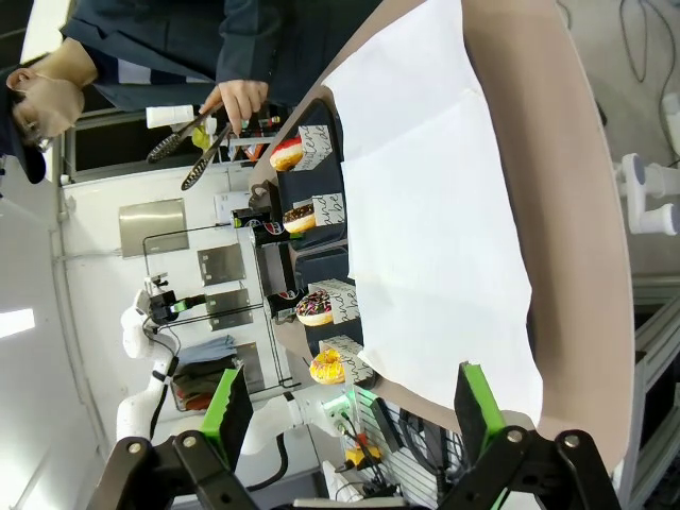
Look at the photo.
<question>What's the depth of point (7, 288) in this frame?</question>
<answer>about 2.452 metres</answer>
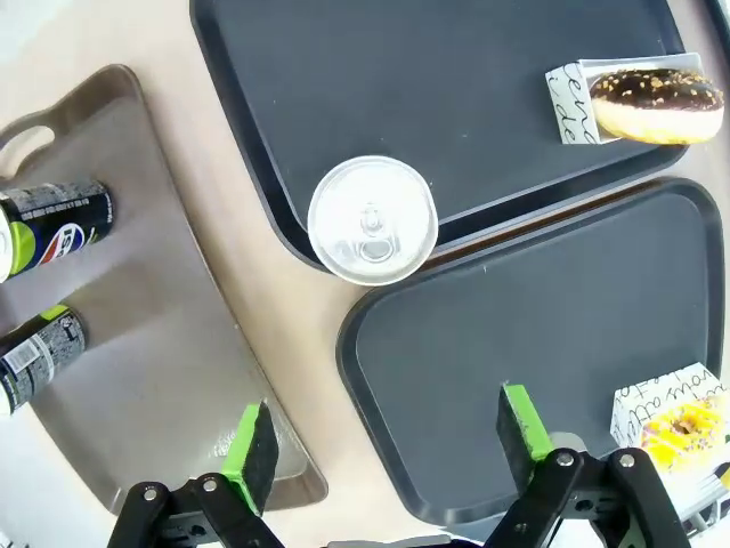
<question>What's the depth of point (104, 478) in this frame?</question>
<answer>about 0.363 metres</answer>
